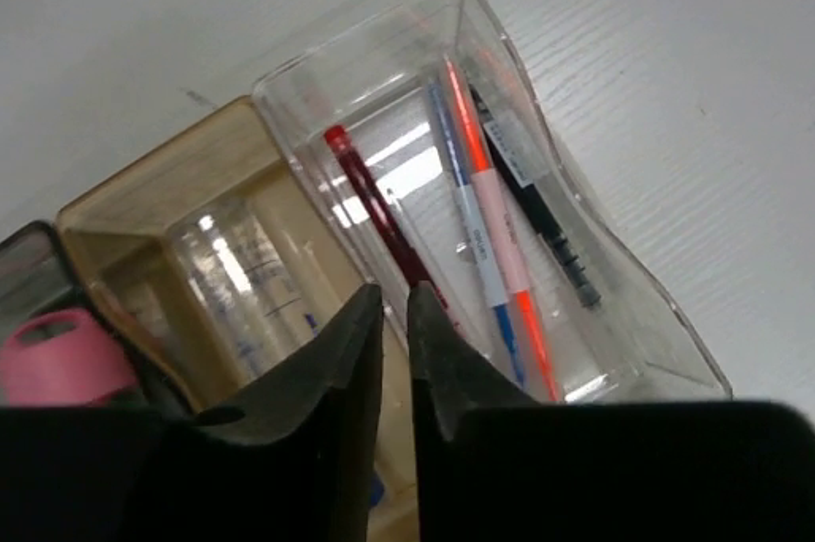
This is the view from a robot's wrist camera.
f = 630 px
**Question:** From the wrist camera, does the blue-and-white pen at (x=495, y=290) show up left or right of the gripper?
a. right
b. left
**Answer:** a. right

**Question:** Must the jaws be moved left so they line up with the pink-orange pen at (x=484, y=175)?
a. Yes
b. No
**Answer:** b. No

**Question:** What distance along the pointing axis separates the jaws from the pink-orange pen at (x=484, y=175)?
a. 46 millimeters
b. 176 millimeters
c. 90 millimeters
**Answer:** c. 90 millimeters

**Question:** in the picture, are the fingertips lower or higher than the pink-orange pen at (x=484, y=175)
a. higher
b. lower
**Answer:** b. lower

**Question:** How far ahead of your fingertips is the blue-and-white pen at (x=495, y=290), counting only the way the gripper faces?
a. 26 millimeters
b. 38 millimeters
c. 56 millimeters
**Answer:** c. 56 millimeters

